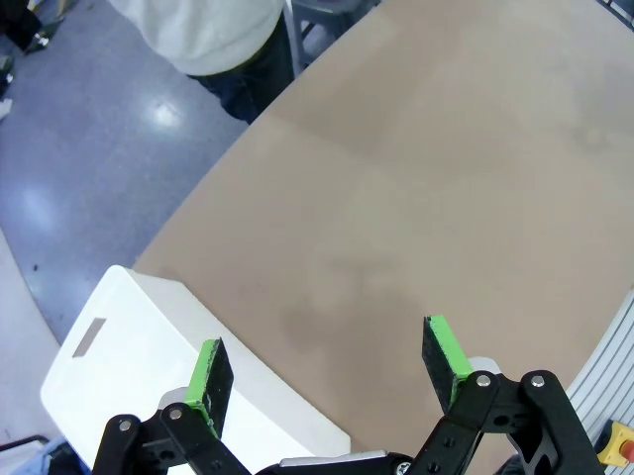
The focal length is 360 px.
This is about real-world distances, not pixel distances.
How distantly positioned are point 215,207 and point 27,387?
2.182 m

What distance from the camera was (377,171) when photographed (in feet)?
1.539

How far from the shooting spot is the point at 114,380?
17.67 inches

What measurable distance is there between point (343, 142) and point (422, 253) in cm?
18.5

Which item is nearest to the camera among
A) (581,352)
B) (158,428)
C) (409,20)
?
(158,428)

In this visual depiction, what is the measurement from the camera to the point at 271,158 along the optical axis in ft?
1.618

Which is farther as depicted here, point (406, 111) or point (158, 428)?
point (406, 111)

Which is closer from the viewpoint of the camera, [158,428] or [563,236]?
[158,428]

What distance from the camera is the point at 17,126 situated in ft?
6.163

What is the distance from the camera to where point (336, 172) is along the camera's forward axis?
477 mm

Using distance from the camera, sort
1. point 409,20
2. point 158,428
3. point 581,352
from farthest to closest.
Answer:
point 409,20 → point 581,352 → point 158,428

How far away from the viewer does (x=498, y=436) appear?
398 mm

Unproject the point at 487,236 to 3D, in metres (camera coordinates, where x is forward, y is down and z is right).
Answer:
(0.438, -0.009, 0.223)

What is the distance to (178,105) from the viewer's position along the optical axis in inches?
64.31

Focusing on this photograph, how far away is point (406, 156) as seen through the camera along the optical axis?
46.6cm

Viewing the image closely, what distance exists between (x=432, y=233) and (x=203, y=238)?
31.3 cm

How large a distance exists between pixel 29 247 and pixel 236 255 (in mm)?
2065

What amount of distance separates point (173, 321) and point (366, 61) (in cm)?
44.3

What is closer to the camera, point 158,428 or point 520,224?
point 158,428

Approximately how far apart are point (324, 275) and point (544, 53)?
513 mm

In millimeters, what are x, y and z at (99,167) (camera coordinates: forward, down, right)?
(1673, -406, -1180)

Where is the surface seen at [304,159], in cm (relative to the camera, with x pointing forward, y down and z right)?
(48.6, -11.4, -1.8)

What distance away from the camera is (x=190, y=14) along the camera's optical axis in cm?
42.9
